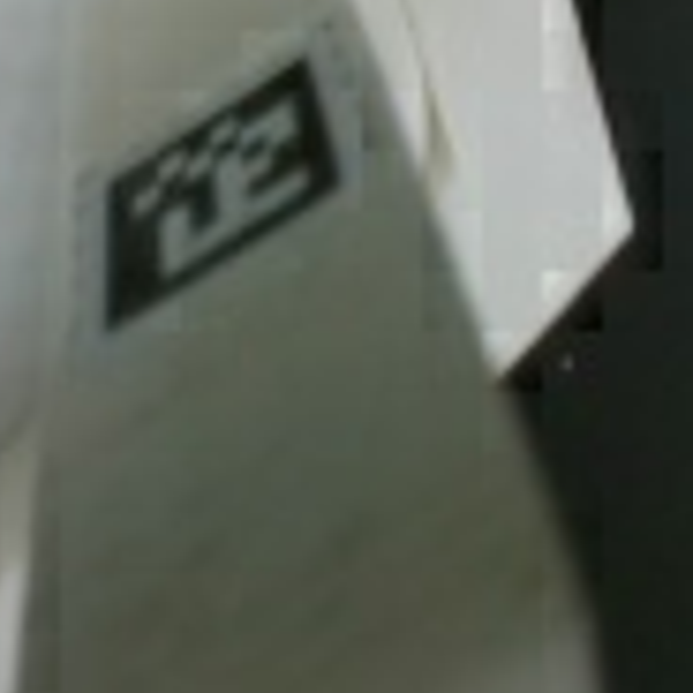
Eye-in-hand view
The distance between the lens and the spot at (500, 290) is 17.9cm.
Of the spot at (613, 290) and the spot at (433, 116), the one sitting further away is the spot at (613, 290).
Out of the spot at (598, 192) and the spot at (621, 598), the one further from the camera is the spot at (621, 598).
Seen from the camera, the spot at (531, 282) lies at a depth of 17.9cm.
The distance of the spot at (531, 282) from the spot at (500, 290) is about 0.5cm.
The spot at (508, 229) is at a depth of 17.7cm.
